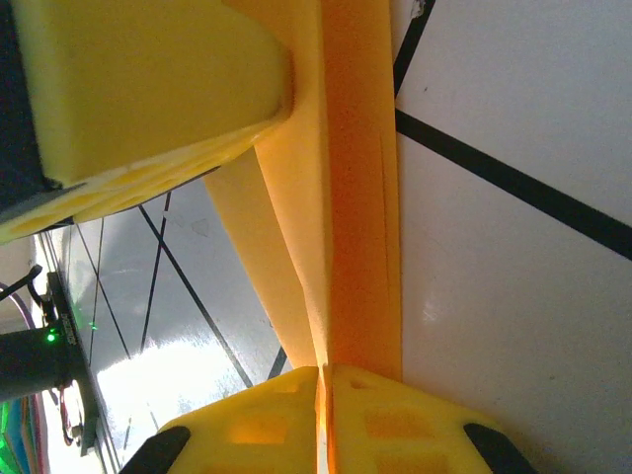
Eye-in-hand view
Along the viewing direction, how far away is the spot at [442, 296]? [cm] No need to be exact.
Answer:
8
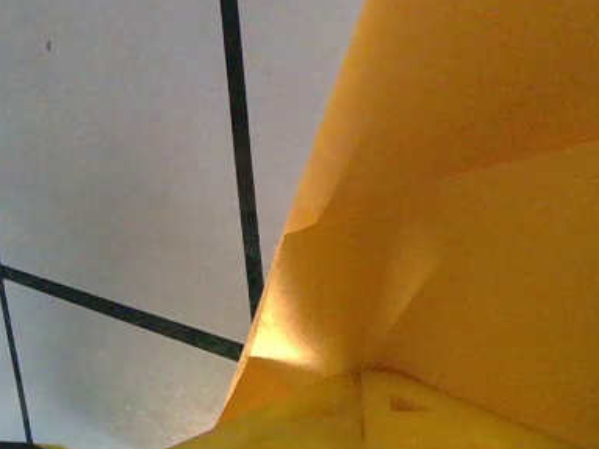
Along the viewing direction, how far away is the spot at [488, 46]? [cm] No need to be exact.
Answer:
7
